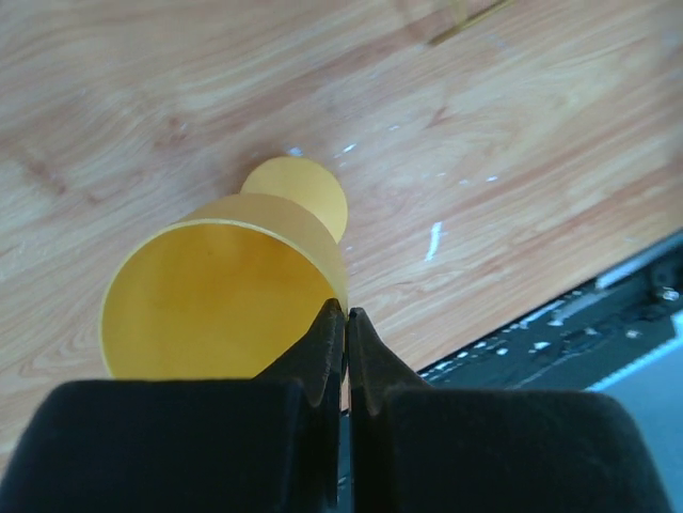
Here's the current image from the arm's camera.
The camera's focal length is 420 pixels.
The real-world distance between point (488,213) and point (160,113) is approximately 10.5 inches.
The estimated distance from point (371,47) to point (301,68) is 2.1 inches.
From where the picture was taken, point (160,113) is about 11.1 inches away.
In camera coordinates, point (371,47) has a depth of 11.7 inches.
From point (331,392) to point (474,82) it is 12.3 inches.
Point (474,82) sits 12.7 inches from the camera.
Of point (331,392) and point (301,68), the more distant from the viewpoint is point (301,68).
